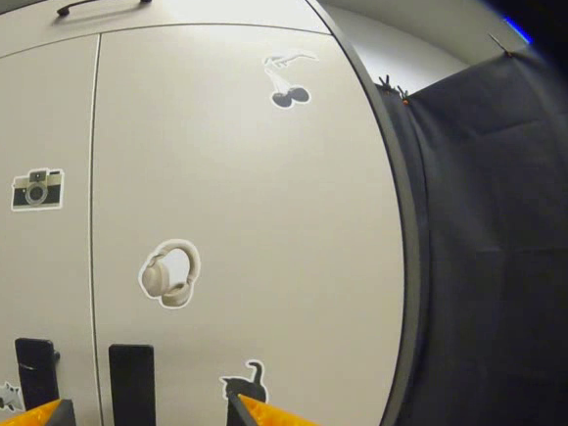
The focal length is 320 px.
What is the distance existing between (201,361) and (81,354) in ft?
0.293

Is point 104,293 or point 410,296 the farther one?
point 410,296

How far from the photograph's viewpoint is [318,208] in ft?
0.790

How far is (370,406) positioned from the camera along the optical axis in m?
0.220

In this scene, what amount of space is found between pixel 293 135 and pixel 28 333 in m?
0.274

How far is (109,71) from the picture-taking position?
0.231 meters

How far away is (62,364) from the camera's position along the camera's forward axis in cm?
15.9

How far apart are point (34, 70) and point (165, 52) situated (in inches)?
5.36

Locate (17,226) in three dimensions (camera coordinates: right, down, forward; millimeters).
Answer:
(-199, 5, 175)

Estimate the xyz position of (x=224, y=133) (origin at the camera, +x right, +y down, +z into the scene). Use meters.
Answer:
(-0.042, -0.070, 0.237)

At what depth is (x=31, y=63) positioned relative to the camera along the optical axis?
0.217 metres

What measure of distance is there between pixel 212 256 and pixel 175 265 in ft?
0.087

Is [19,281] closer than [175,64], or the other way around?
[19,281]

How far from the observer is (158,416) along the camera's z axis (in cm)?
17.2

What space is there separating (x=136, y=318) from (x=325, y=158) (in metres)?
0.200

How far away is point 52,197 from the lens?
0.189m

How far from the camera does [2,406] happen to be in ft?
0.425

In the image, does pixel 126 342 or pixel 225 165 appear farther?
pixel 225 165

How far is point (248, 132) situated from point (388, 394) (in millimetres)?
271

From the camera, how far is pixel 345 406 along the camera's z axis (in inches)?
8.43

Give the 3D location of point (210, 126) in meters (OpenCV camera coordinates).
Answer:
(-0.053, -0.077, 0.236)
